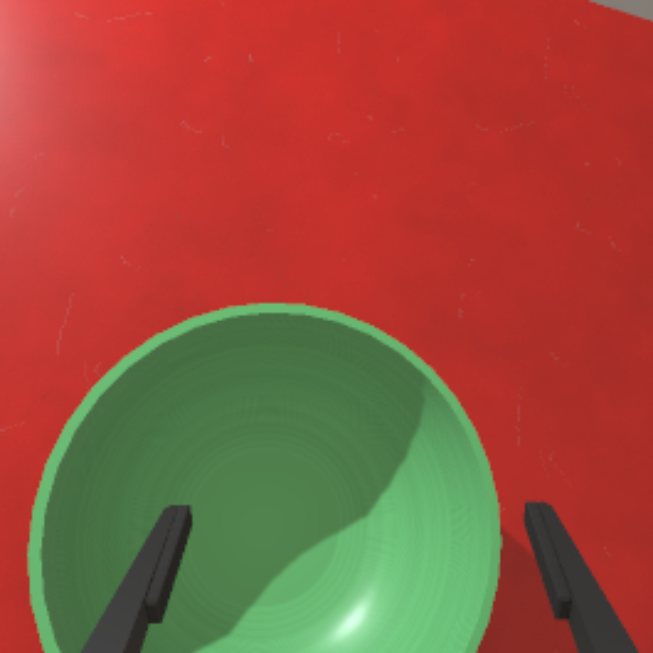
1. How far back is point (208, 104) relative to point (149, 439), as seen by the camera, in inches? Round it. Digits only.
2
2. Estimate the real-world distance between point (149, 439) and the bowl seen at (284, 545). Measure in inches. Round it. Digits only.
2
3. 27 in — is point (560, 279) closer than that to the camera?
yep
4. Out of point (543, 117) and the bowl seen at (284, 545), which is closer in?
bowl seen at (284, 545)
5. hey which is further back, point (521, 85) or point (109, 121)
point (521, 85)
6. Estimate, in the real 3D scene, the distance from point (543, 117) to point (208, 104). Measure in inches. Round it. Digits only.
6
